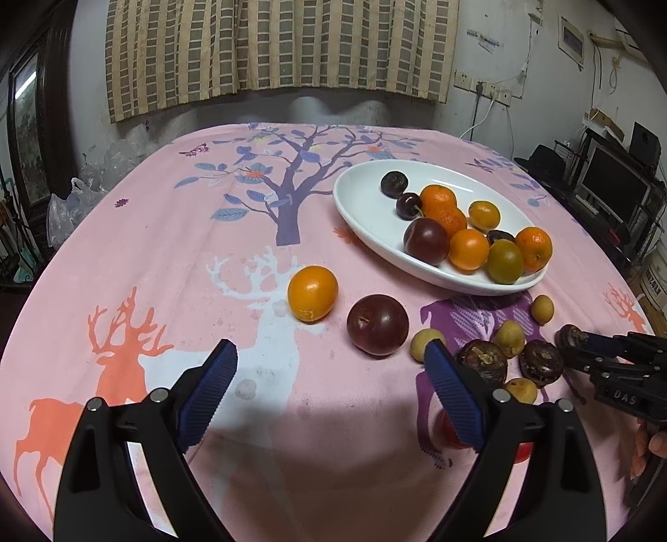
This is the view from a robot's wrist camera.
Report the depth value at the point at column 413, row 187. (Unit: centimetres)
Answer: About 32.7 cm from the camera.
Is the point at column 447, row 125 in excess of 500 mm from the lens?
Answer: Yes
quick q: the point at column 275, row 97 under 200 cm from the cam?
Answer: Yes
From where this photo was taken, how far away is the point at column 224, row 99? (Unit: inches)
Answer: I'd say 31.4 in.
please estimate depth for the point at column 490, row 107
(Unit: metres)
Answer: 0.839 m from the camera.
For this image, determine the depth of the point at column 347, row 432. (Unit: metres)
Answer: That's 0.126 m.
